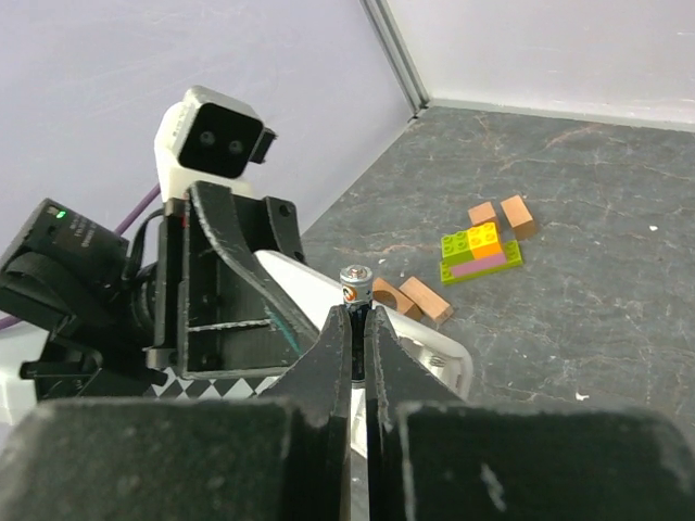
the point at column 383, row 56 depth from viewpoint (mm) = 853
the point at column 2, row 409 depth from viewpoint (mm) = 314
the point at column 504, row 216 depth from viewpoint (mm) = 581
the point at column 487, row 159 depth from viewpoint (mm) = 680
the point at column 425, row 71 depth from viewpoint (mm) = 853
